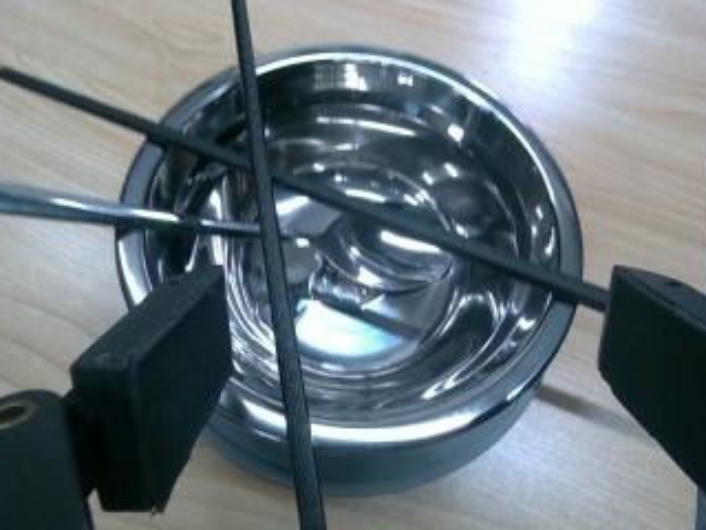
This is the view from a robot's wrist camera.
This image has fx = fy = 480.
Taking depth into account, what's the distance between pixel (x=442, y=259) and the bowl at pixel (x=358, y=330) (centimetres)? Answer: 4.0 centimetres
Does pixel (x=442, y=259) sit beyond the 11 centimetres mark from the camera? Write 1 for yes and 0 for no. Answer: 1
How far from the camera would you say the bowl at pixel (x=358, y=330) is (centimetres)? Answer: 17.4 centimetres
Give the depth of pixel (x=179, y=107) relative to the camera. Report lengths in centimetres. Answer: 15.4 centimetres
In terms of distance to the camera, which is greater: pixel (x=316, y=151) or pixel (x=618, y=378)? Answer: Pixel (x=316, y=151)
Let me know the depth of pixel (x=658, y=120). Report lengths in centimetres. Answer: 23.7 centimetres
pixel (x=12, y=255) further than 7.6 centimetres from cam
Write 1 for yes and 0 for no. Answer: 1
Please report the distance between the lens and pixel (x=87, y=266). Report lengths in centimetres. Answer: 18.2 centimetres
